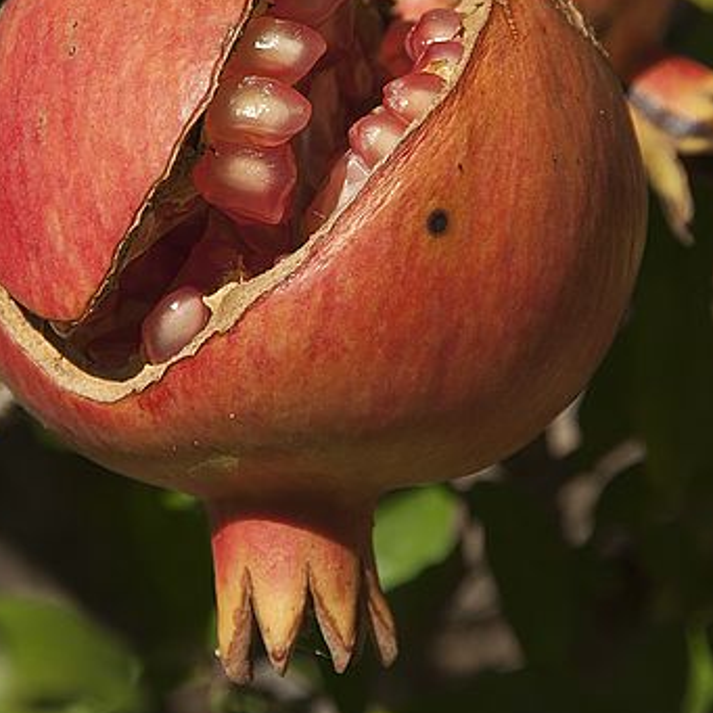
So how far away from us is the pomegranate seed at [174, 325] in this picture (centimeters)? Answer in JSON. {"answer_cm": 39.2}
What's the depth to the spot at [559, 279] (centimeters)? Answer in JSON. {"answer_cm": 38.8}
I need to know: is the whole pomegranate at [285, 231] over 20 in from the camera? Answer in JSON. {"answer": false}
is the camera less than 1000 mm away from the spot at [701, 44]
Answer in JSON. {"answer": true}
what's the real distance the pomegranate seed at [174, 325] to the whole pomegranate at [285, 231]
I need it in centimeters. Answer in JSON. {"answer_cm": 2.0}
